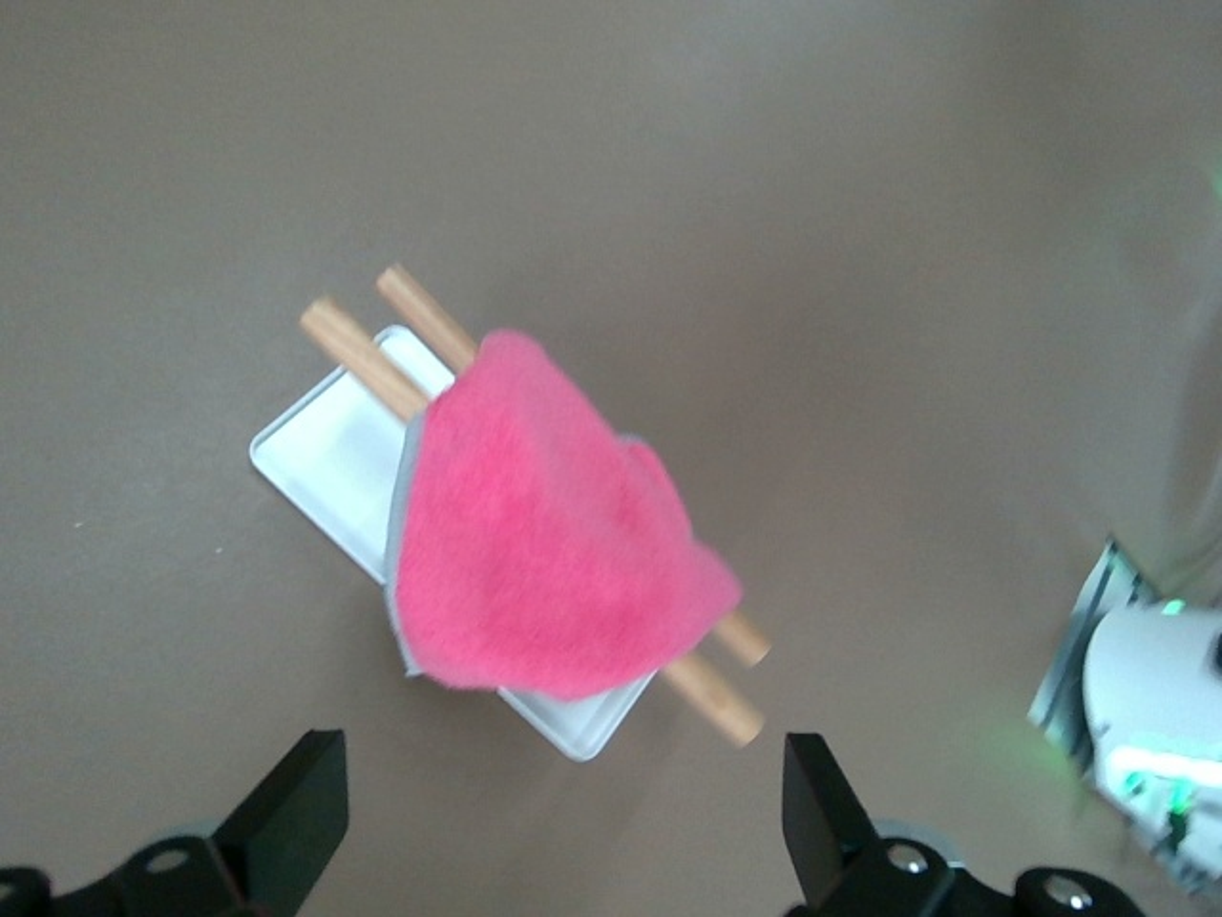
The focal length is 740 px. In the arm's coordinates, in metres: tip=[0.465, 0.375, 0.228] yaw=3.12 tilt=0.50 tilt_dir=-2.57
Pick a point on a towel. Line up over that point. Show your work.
Towel: at (545, 545)
Spot straight below the gripper: (457, 692)
Error right in the image ≈ 0.025 m
Error up in the image ≈ 0.053 m
Image right, in the arm's axes = (cos(yaw), sin(yaw)) = (cos(3.12), sin(3.12)) = (-1.000, 0.022)
Image up, in the arm's axes = (-sin(yaw), cos(yaw)) = (-0.022, -1.000)
Move = error right · image right + error up · image up = 0.025 · (-1.000, 0.022) + 0.053 · (-0.022, -1.000) = (-0.026, -0.052) m
Target = tip + move = (0.465, 0.375) + (-0.026, -0.052) = (0.439, 0.323) m
Distance to move = √((-0.026)² + (-0.052)²) = 0.058 m
Lined up before moving (within 0.02 m)? 0.058 ≥ 0.02, so no
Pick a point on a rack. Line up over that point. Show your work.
Rack: at (333, 447)
Spot straight below the gripper: (457, 692)
Error right in the image ≈ -0.042 m
Error up in the image ≈ 0.111 m
Image right, in the arm's axes = (cos(yaw), sin(yaw)) = (cos(3.12), sin(3.12)) = (-1.000, 0.022)
Image up, in the arm's axes = (-sin(yaw), cos(yaw)) = (-0.022, -1.000)
Move = error right · image right + error up · image up = -0.042 · (-1.000, 0.022) + 0.111 · (-0.022, -1.000) = (0.040, -0.112) m
Target = tip + move = (0.465, 0.375) + (0.040, -0.112) = (0.505, 0.263) m
Distance to move = √(0.040² + (-0.112)²) = 0.119 m
Lined up before moving (within 0.02 m)? 0.119 ≥ 0.02, so no
